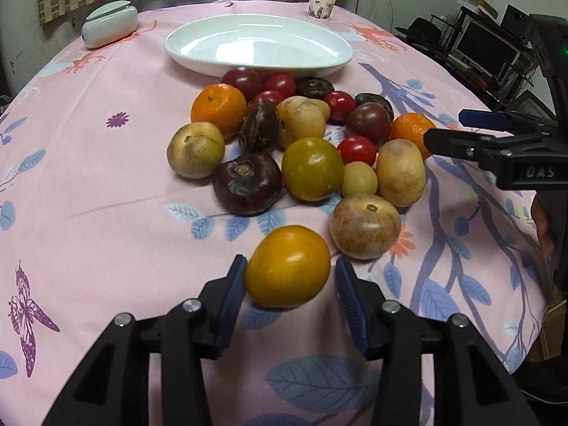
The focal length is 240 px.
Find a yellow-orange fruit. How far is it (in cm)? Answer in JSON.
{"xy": [288, 266], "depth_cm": 9.7}
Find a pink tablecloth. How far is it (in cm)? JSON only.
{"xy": [95, 186], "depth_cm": 13.5}
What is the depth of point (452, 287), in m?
0.12
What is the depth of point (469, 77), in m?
0.83
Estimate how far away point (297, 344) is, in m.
0.10
